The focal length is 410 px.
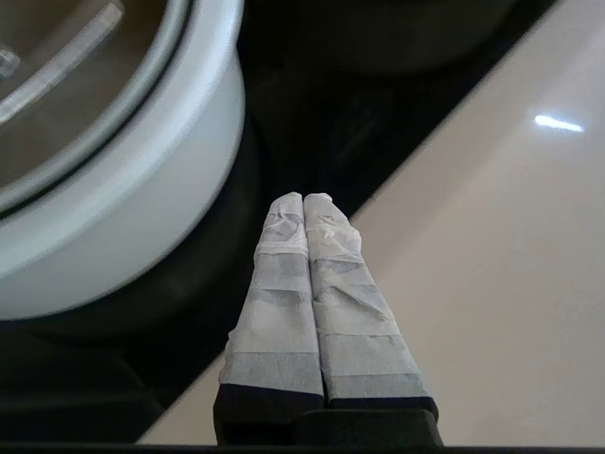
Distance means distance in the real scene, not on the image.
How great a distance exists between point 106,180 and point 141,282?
132 mm

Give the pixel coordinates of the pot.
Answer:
(116, 208)

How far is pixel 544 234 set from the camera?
1.054 ft

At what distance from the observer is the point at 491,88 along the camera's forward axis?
0.369m

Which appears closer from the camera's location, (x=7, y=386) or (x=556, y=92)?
(x=7, y=386)

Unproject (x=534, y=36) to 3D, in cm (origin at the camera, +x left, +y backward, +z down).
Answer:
(-20.8, -39.1, -17.2)

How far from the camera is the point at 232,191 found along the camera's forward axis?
32.0 cm

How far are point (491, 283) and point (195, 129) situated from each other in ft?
0.755

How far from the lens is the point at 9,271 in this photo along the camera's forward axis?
165 millimetres

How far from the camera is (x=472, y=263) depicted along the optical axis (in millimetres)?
310

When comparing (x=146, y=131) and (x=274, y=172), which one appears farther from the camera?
(x=274, y=172)

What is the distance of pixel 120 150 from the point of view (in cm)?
18.0

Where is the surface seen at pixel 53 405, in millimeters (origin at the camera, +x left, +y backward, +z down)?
(165, -253, 118)

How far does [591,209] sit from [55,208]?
0.364 m

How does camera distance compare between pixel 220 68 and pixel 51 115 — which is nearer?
pixel 220 68

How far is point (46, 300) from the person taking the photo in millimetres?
237

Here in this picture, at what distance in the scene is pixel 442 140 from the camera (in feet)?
1.142

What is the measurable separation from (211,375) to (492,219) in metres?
0.236
